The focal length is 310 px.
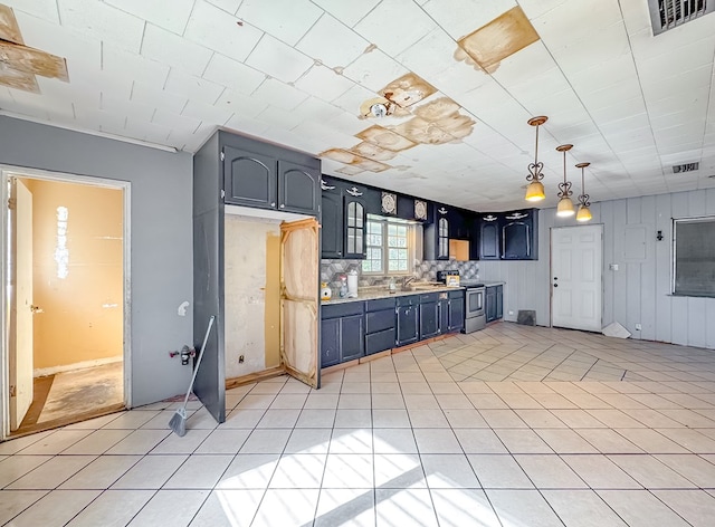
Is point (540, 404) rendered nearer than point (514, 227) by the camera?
Yes

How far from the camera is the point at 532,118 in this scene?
2.47 m

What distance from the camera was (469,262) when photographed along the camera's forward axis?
24.3ft

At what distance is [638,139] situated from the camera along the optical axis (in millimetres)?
2918

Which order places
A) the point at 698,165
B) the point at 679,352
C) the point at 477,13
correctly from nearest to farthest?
the point at 477,13 → the point at 698,165 → the point at 679,352

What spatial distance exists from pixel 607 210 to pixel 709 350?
266 centimetres

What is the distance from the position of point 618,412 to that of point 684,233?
4.18 metres

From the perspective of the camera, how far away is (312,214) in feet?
10.7

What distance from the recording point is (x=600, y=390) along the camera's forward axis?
130 inches

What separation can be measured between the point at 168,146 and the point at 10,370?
89.4 inches

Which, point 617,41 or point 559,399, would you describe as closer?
point 617,41

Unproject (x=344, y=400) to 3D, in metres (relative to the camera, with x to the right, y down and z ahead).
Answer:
(-0.13, 1.38, 3.08)

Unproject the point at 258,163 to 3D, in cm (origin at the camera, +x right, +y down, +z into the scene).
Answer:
(-92, -93, 284)

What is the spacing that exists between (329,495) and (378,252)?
3786 mm

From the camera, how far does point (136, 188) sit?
289 centimetres

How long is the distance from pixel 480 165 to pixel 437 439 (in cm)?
297

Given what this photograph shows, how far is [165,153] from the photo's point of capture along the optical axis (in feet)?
9.95

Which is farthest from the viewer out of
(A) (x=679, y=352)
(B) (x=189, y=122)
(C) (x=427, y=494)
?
(A) (x=679, y=352)

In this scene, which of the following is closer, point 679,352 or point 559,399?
point 559,399

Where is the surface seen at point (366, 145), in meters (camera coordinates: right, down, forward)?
(0.09, -1.17, 3.04)

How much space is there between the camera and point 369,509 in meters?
1.70

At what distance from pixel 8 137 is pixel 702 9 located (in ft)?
14.5

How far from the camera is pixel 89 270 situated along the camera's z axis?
4027mm
